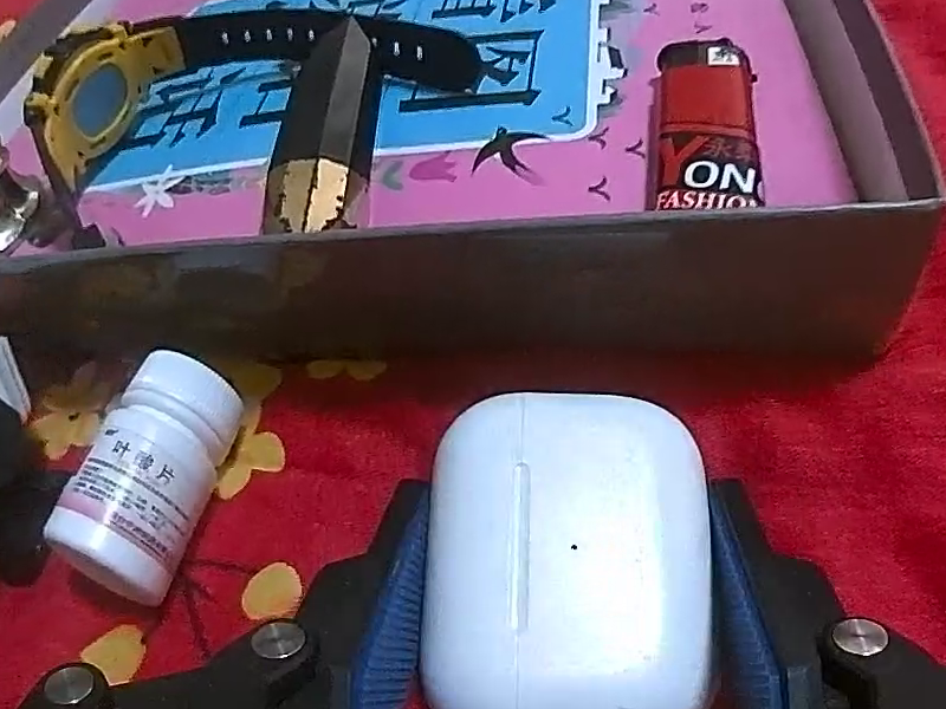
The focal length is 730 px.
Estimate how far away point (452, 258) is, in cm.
11.8
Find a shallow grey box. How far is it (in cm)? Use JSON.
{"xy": [737, 281], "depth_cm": 12.1}
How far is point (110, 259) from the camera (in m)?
0.122
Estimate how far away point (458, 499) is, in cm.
10.5
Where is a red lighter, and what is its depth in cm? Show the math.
Location: (704, 142)
Edges: (656, 126), (754, 123)
Span in the image = √((754 − 656)² + (126 − 123)²) = 98 px
Actual span ≈ 2.2 cm
Distance = focal length × actual span ÷ span in the image = 730 × 2.2 ÷ 98 = 16.4 cm
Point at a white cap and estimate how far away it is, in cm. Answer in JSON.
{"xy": [177, 383], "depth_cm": 12.7}
